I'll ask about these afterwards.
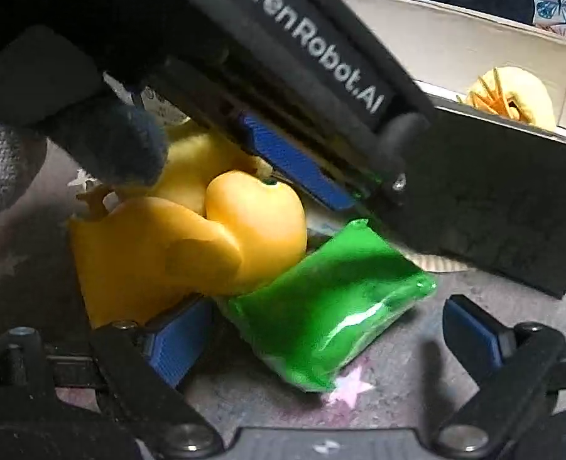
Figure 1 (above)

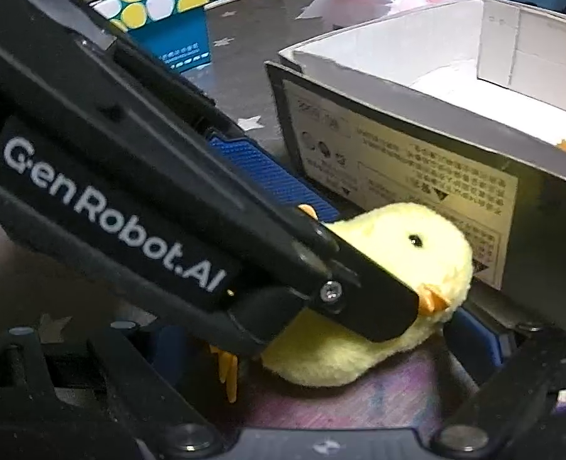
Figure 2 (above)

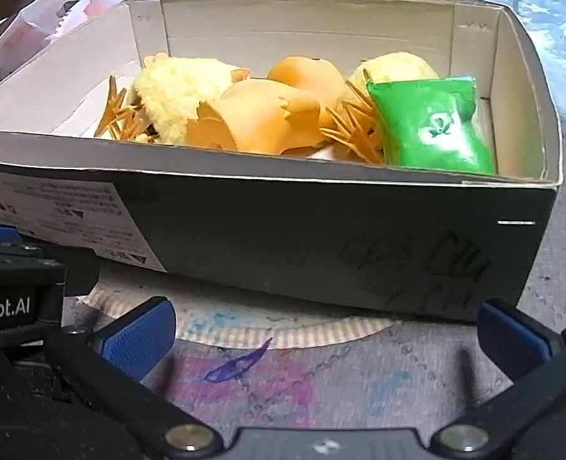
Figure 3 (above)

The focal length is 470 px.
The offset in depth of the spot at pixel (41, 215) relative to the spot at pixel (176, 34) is -13 centimeters.
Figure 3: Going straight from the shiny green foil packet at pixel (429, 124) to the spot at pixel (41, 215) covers 17 centimeters.
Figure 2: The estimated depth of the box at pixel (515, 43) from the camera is 29 centimeters.
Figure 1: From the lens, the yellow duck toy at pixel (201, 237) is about 16 centimeters away.
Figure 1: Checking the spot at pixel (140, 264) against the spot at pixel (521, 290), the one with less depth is the spot at pixel (140, 264).
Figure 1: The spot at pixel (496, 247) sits 18 centimeters from the camera.
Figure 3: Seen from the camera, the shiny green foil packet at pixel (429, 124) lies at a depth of 17 centimeters.
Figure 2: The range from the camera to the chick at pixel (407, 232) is 12 centimeters.
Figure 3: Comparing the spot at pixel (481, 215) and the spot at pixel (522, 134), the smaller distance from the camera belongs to the spot at pixel (481, 215).
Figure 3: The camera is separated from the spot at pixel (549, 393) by 7 centimeters.
